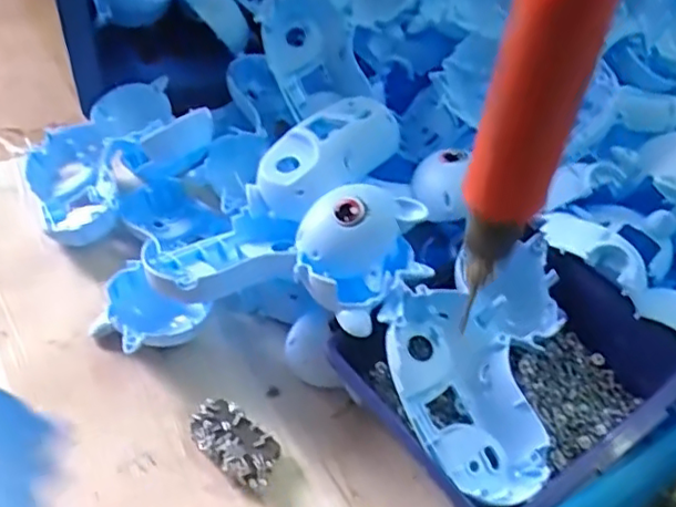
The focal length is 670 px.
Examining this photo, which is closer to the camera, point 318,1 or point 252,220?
point 252,220

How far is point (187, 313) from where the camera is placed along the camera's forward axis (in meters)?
0.448

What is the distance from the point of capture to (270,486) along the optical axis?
0.376 meters

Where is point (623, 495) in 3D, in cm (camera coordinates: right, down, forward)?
(13.9, 11.8, 32.7)

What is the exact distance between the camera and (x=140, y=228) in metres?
0.486

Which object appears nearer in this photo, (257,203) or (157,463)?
(157,463)

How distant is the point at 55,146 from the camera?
55.5 centimetres

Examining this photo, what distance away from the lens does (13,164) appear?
54.3 cm

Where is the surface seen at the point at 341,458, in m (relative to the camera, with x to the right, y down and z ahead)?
(0.002, 0.120, 0.394)

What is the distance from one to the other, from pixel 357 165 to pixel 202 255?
0.390 ft

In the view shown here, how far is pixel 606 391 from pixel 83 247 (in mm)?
371

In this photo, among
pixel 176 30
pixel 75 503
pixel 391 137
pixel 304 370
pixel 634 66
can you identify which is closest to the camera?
pixel 75 503

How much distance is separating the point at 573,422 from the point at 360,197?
18.0 cm

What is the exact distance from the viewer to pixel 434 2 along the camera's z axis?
524 millimetres

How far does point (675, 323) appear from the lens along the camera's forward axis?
373 mm

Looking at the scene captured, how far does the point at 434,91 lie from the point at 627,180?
159mm

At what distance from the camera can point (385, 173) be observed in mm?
481

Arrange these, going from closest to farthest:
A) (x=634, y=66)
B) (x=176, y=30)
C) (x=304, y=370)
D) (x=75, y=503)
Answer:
(x=75, y=503) → (x=304, y=370) → (x=634, y=66) → (x=176, y=30)

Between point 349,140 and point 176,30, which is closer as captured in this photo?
point 349,140

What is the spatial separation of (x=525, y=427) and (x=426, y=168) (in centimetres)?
18.8

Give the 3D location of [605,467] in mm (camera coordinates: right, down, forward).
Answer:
(132, 106, 331)

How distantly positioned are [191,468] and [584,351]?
0.245 metres

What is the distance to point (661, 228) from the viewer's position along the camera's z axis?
398mm
